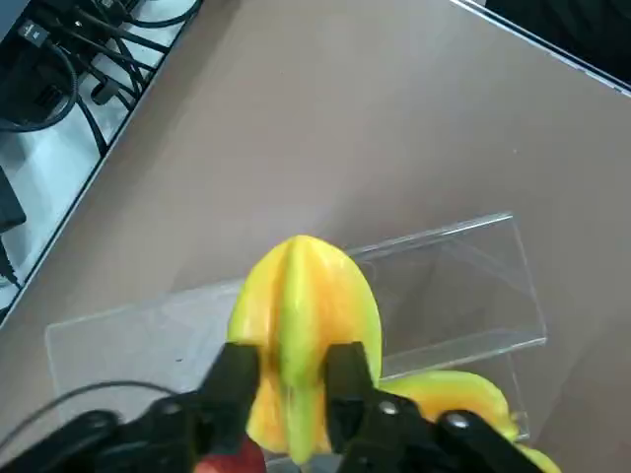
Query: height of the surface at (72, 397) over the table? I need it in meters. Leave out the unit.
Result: 0.151
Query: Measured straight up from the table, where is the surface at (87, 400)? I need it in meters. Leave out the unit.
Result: 0.151
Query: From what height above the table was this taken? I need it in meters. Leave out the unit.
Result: 0.373
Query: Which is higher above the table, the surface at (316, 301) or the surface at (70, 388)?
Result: surface at (316, 301)
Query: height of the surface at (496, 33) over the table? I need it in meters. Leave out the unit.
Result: 0.000
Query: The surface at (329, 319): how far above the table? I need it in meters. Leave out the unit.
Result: 0.215
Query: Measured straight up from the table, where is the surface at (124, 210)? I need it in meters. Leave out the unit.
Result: 0.000
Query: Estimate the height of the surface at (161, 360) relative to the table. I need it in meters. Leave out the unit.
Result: 0.151
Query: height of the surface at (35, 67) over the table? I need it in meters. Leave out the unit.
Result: 0.043
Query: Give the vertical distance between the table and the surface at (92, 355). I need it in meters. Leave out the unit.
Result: 0.150
